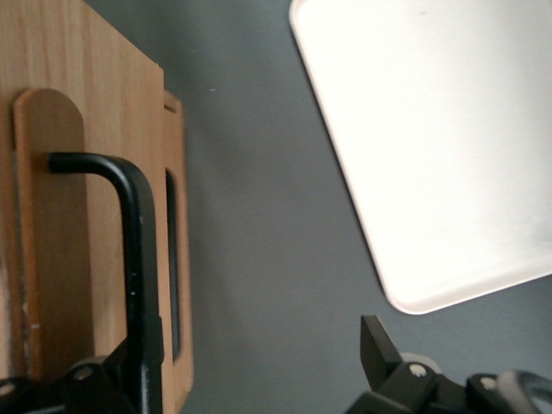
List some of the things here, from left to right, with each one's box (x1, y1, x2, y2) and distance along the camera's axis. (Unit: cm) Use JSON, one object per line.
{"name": "wooden cabinet", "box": [0, 0, 192, 413], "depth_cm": 11.9}
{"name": "white plastic tray", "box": [291, 0, 552, 314], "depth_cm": 35.6}

